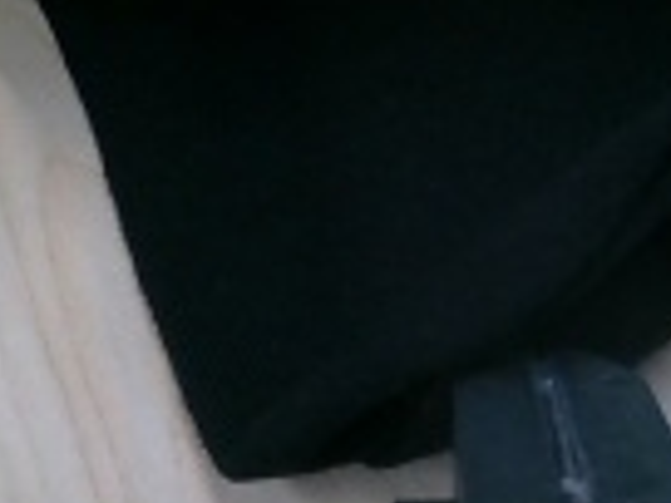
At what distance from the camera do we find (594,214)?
9.0 centimetres

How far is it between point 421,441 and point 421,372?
0.45 inches

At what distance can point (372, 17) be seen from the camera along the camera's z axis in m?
0.14

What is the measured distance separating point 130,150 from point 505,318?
7.0 cm

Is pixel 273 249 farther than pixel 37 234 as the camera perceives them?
No

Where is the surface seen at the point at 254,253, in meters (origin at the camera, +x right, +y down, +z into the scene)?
(-0.008, 0.001, 0.118)

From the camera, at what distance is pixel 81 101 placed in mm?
156

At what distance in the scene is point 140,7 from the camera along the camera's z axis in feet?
0.53

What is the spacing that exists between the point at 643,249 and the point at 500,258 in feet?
0.04

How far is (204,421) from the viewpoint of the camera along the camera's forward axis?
0.12 metres

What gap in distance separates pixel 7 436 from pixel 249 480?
0.03 m

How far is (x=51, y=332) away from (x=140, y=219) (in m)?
0.02

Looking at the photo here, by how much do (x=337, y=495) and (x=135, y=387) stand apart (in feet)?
0.10

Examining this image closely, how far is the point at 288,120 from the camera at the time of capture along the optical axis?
0.13 m

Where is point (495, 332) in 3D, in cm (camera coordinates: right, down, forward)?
(1.3, 0.7, 8.8)

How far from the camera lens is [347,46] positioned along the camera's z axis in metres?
0.14

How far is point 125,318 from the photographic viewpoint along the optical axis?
136 mm

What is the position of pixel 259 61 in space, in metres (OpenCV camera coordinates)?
(-0.009, -0.023, 0.140)

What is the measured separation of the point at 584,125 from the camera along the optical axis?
109 millimetres
